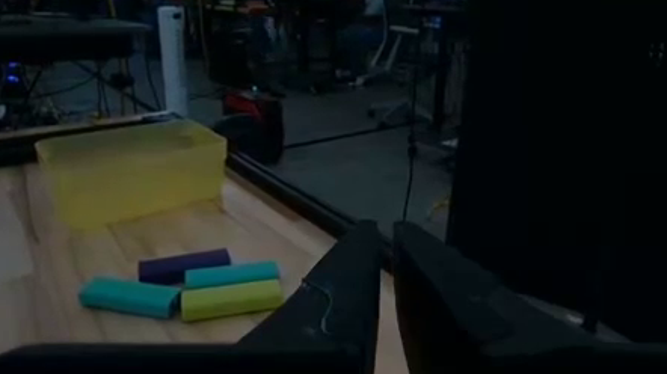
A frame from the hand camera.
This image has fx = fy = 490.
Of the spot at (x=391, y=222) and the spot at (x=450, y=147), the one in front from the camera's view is the spot at (x=391, y=222).
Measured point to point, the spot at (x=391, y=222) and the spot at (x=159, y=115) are 5.2 ft apart.
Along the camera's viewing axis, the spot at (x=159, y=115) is 2.8 ft out.
